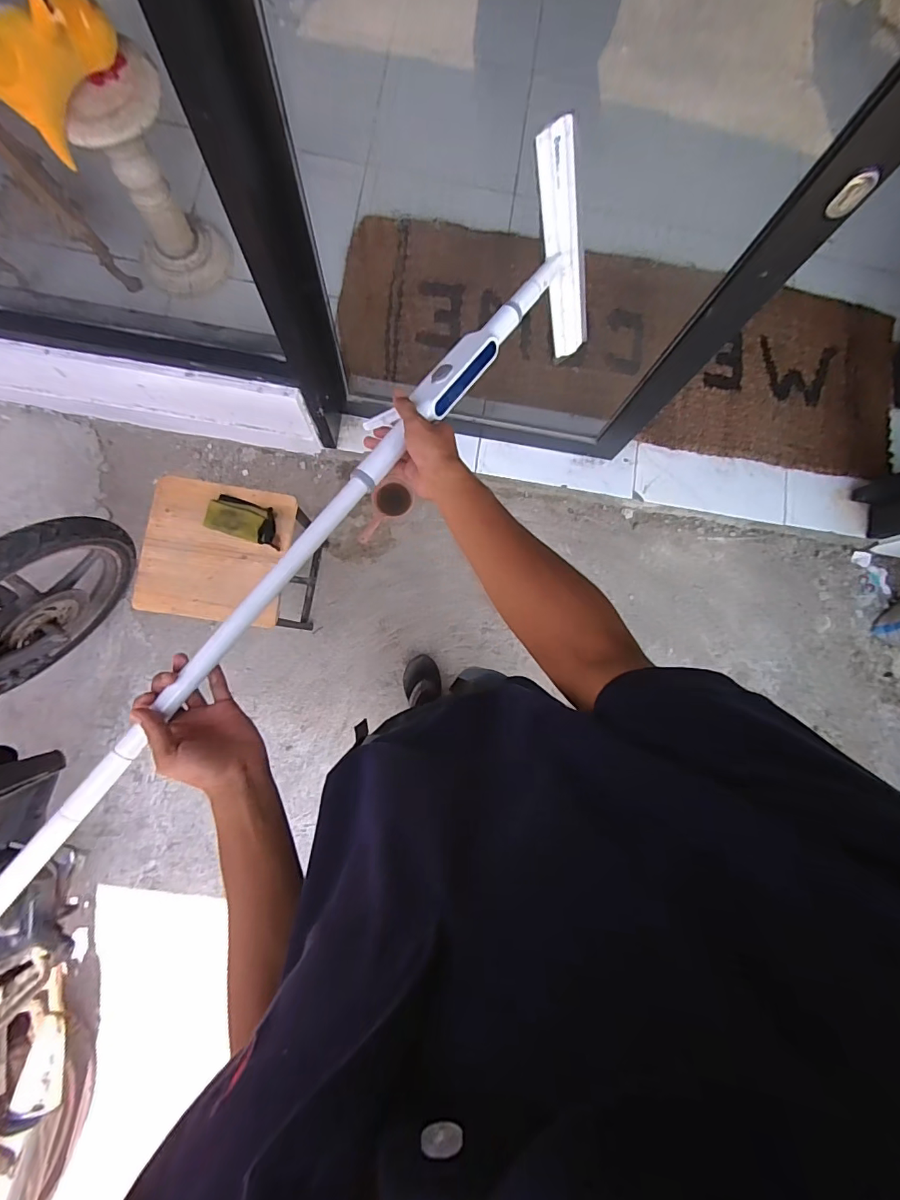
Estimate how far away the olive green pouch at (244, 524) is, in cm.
99.1
